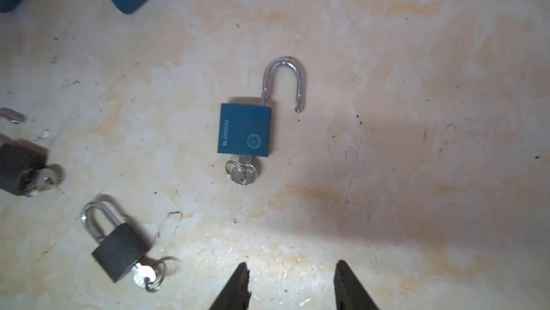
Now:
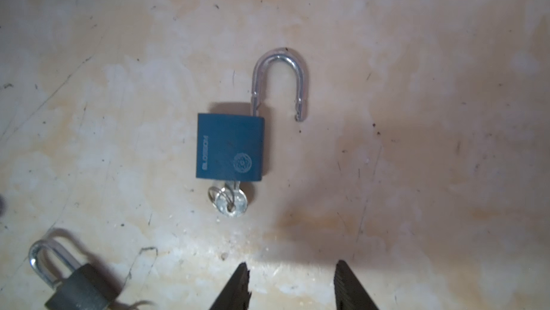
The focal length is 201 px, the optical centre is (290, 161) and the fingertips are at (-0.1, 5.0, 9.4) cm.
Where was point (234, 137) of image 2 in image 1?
[248, 121]
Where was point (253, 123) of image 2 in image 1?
[263, 111]
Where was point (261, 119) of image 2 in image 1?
[269, 108]
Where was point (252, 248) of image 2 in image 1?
[258, 213]
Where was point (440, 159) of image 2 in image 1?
[411, 144]
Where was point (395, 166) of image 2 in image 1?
[375, 149]
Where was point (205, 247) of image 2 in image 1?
[221, 212]
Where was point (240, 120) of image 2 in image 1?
[253, 108]
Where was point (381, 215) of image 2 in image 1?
[364, 189]
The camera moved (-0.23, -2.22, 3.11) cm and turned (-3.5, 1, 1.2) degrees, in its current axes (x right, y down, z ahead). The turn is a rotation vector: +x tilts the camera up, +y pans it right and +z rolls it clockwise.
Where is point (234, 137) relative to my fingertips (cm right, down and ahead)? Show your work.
Same point in image 1: (248, 121)
Lens distortion: small
Corrected for the turn = (248, 121) rotated by (3.5, -1, -1.2) degrees = (243, 109)
Shift in y = 109 − 137 = -28 px
Pixels from centre = 109 − 161 = -52 px
Depth = (focal length × move down − pixels from centre × move ahead) ÷ shift = (201 × (-2.22) − (-52) × 3.11) ÷ (-28) = (-446.22 − (-161.72)) ÷ (-28) = -284.5 ÷ (-28) = 10.2 cm
Right of the camera = (x − centre x) × depth ÷ focal length = (234 − 290) × 10.2 ÷ 201 = -2.8 cm
Down from the camera = (y − centre y) × depth ÷ focal length = (137 − 161) × 10.2 ÷ 201 = -1.2 cm
From the fingertips = (right, down, depth) − fingertips = (-2.8, -1.2, 10.2) − (-0.1, 5.0, 9.4) = (-2.7, -6.2, 0.8) cm
Would closing now pinch that exact spot? no
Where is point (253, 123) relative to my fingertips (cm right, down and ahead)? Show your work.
Same point in image 1: (263, 111)
Lens distortion: small, but non-square pixels can throw off triangulation
Estimated depth ≈ 11.0 cm
Right of the camera ≈ -2.0 cm
Down from the camera ≈ -1.9 cm
From the fingertips = (right, down, depth) − fingertips = (-2.0, -1.9, 11.0) − (-0.1, 5.0, 9.4) = (-1.9, -6.9, 1.6) cm
Would closing now pinch that exact spot? no
